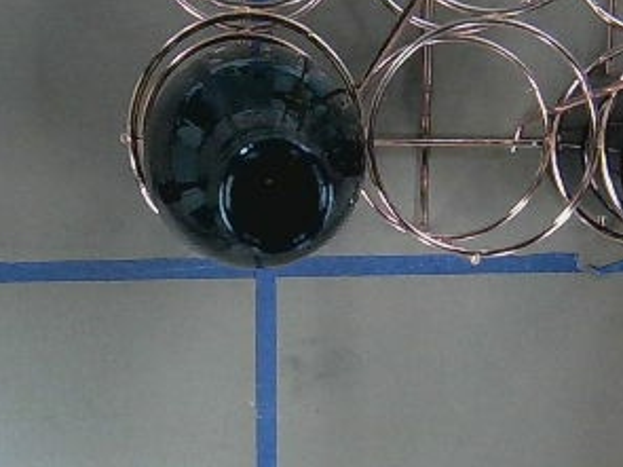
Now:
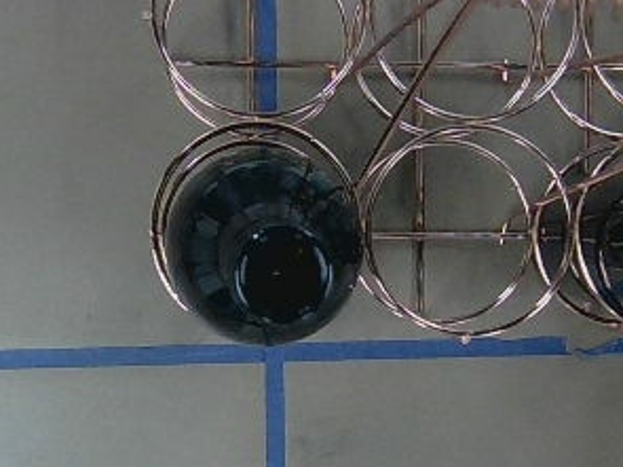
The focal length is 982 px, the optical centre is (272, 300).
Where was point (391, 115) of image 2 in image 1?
[401, 8]
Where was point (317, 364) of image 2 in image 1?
[312, 280]
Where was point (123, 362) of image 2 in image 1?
[103, 276]
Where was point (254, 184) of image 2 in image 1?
[244, 86]
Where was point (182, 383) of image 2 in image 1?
[167, 299]
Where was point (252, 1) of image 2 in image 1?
out of view
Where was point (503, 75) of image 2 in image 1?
out of view
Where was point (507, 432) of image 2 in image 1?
[513, 353]
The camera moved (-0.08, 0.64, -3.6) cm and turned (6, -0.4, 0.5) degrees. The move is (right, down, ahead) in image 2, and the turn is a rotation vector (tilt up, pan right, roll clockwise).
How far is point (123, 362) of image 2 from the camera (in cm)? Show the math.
In image 1: (103, 276)
Lens distortion: small
Corrected for the turn = (103, 276) rotated by (-6, 0.4, -0.5) degrees = (110, 380)
Disparity in y = 380 − 362 = 18 px
Pixels from centre = 380 − 300 = 80 px
Depth = (focal length × move down − pixels from centre × move ahead) / disparity = (982 × 0.64 − 80 × (-3.6)) / 18 = (628.48 − (-288)) / 18 = 916.48 / 18 = 50.9 cm
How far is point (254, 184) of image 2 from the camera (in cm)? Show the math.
In image 1: (244, 86)
Lens distortion: small
Corrected for the turn = (244, 86) rotated by (-6, 0.4, -0.5) degrees = (250, 192)
Disparity in y = 192 − 184 = 8 px, too small to triangulate
Depth by eye ≈ 33.6 cm
